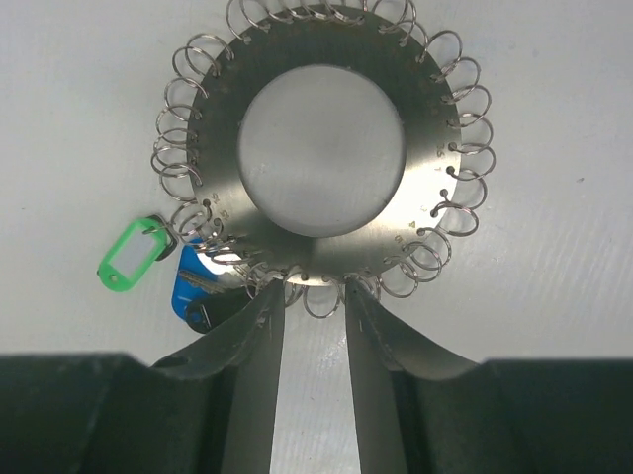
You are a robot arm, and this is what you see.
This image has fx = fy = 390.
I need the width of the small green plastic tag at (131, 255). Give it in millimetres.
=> 23 mm
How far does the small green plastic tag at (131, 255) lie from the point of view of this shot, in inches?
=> 8.5 in
